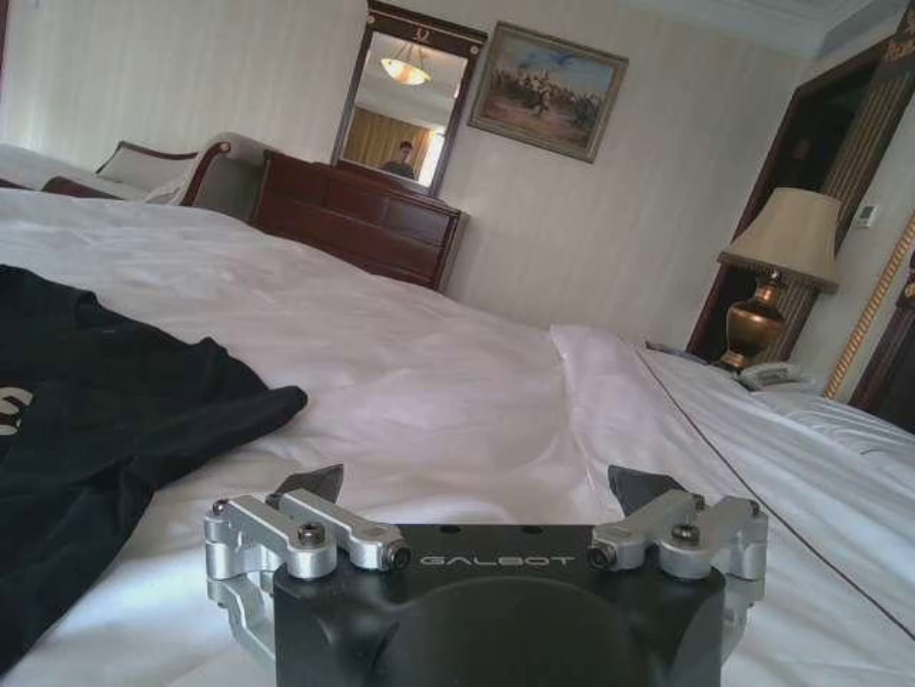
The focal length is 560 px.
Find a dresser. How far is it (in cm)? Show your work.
Pixel: (395, 232)
Endpoints: (262, 187), (455, 252)
Span in pixels = sqrt((455 - 262)^2 + (252 - 187)^2) = 204 px
True span ≈ 115.9 cm
Depth = focal length * true span / span in pixels = 560 * 115.9 / 204 = 318.2 cm
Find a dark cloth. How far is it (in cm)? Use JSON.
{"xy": [398, 168], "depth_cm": 350.2}
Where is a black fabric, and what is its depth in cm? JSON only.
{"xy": [132, 407], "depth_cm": 46.6}
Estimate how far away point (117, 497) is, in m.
0.315
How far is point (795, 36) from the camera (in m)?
3.119
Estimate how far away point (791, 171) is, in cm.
312.5
